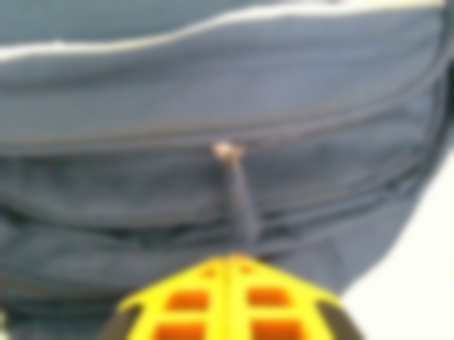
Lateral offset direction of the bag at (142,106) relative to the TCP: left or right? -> left
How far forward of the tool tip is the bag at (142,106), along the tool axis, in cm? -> 2.8 cm
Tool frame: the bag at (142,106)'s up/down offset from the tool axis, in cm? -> 4.9 cm up
